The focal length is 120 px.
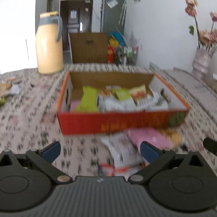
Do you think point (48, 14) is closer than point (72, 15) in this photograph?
Yes

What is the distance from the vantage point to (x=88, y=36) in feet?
3.52

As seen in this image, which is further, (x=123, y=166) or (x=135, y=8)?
(x=135, y=8)

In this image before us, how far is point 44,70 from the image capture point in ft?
1.75

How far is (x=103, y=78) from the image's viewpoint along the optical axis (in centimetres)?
43.9

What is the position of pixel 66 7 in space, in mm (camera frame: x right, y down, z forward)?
(-1451, -3700, 3216)

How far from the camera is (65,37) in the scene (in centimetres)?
357.4

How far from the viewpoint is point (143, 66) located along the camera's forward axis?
5.978 ft

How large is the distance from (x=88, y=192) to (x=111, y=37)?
3083mm

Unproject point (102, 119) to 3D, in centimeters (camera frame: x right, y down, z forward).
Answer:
(-1.1, 2.3, 24.9)

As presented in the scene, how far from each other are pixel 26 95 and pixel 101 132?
0.32 meters

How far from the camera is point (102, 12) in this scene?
231.3 cm

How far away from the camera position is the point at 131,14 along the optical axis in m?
2.03

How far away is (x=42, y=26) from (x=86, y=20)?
439.2 cm

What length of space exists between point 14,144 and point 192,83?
2.794ft

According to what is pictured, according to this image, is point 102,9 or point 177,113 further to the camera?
point 102,9

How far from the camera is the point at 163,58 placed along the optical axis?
1261 mm

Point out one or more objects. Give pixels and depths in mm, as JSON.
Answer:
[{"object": "red cardboard box", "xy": [120, 121], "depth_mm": 261}, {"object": "tall beige thermos", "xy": [49, 45], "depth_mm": 473}]
